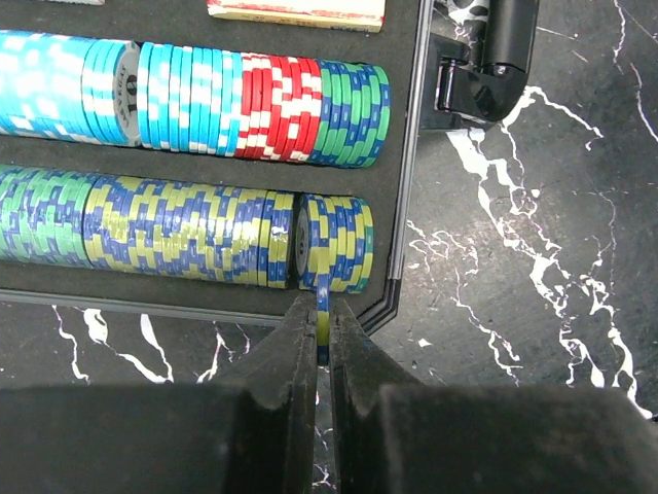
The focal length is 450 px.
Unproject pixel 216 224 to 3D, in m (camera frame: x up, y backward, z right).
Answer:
(0.008, -0.166, -0.042)

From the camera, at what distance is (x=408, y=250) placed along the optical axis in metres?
0.23

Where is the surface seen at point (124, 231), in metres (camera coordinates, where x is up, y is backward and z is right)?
(0.006, -0.165, -0.076)

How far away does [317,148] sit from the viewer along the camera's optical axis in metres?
0.17

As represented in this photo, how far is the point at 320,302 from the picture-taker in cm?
13.1

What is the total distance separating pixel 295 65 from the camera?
0.16 meters

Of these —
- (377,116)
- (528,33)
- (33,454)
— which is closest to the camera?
(33,454)

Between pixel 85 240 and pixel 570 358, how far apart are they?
245mm

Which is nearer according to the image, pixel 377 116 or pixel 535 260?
pixel 377 116

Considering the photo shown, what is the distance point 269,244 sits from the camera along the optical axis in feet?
0.55

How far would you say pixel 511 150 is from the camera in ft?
0.74

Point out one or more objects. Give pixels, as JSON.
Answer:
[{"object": "single chip", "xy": [322, 298]}]

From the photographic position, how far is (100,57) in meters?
0.16

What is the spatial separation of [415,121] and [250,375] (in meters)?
0.13

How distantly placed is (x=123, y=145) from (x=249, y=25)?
2.65 inches

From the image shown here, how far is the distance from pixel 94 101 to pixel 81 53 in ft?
0.06

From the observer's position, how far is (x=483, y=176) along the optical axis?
0.751ft

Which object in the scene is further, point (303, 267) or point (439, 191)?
point (439, 191)
